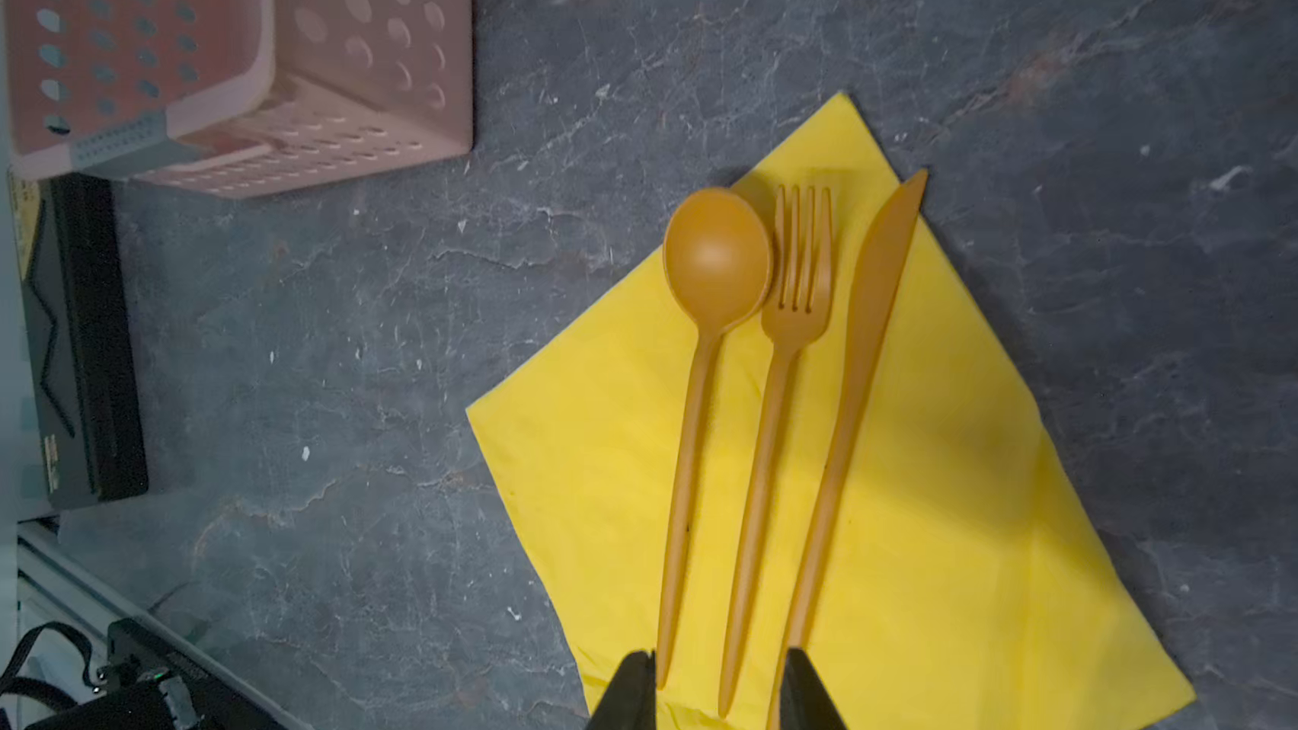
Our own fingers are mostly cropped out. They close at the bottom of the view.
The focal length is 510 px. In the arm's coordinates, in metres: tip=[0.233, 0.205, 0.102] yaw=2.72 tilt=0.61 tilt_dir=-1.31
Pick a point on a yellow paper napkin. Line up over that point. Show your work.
Yellow paper napkin: at (992, 661)
Spot straight below the gripper: (816, 551)
Error right in the image: about 0.054 m
Error up in the image: about -0.027 m
Image right, in the arm's axes = (cos(yaw), sin(yaw)) = (cos(2.72), sin(2.72)) = (-0.912, 0.409)
Image up, in the arm's axes = (-sin(yaw), cos(yaw)) = (-0.409, -0.912)
Move = error right * image right + error up * image up = 0.054 * (-0.912, 0.409) + (-0.027) * (-0.409, -0.912) = (-0.038, 0.047) m
New position = tip + move = (0.233, 0.205) + (-0.038, 0.047) = (0.195, 0.252) m
Length of the move = sqrt((-0.038)^2 + 0.047^2) = 0.060 m
Lined up already (within 0.02 m)? 0.060 >= 0.02, so no
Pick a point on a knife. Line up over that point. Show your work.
Knife: at (890, 232)
Spot straight below the gripper: (816, 551)
Error right in the image: about 0.025 m
Error up in the image: about 0.099 m
Image right, in the arm's axes = (cos(yaw), sin(yaw)) = (cos(2.72), sin(2.72)) = (-0.912, 0.409)
Image up, in the arm's axes = (-sin(yaw), cos(yaw)) = (-0.409, -0.912)
Move = error right * image right + error up * image up = 0.025 * (-0.912, 0.409) + 0.099 * (-0.409, -0.912) = (-0.063, -0.080) m
New position = tip + move = (0.233, 0.205) + (-0.063, -0.080) = (0.170, 0.125) m
Length of the move = sqrt((-0.063)^2 + (-0.080)^2) = 0.102 m
Lined up already (within 0.02 m)? 0.102 >= 0.02, so no
